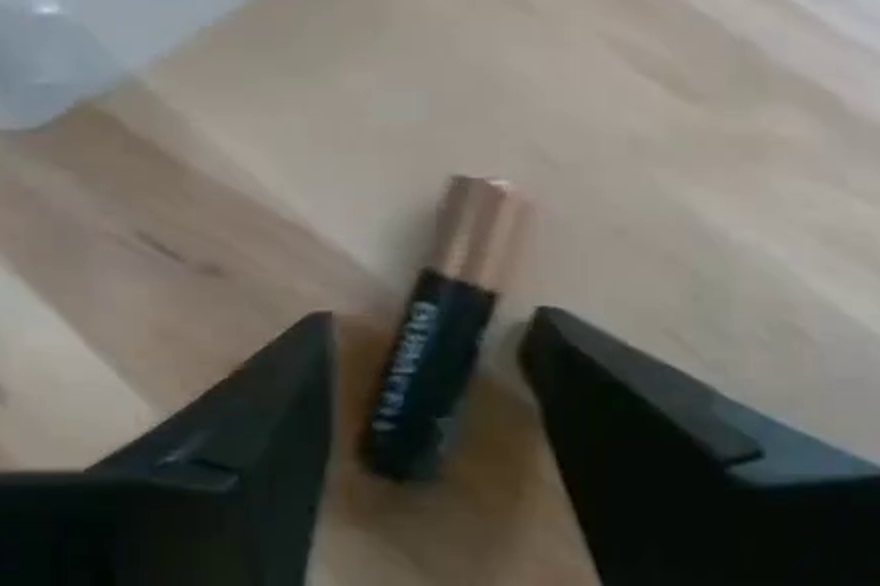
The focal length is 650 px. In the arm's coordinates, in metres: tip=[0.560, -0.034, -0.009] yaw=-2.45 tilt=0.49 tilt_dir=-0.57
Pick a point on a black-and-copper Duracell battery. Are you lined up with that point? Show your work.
Black-and-copper Duracell battery: at (433, 363)
Spot straight below the gripper: (446, 339)
Gap right in the image ~ -0.001 m
Gap up in the image ~ -0.002 m
Image right, in the arm's axes = (cos(yaw), sin(yaw)) = (cos(-2.45), sin(-2.45)) = (-0.770, -0.638)
Image up, in the arm's axes = (-sin(yaw), cos(yaw)) = (0.638, -0.770)
Move = gap right * image right + gap up * image up = -0.001 * (-0.770, -0.638) + (-0.002) * (0.638, -0.770) = (-0.001, 0.002) m
Target = tip + move = (0.560, -0.034) + (-0.001, 0.002) = (0.559, -0.032) m
Distance to move = sqrt((-0.001)**2 + 0.002**2) = 0.002 m
Lined up (within 0.02 m)? 0.002 < 0.02, so yes
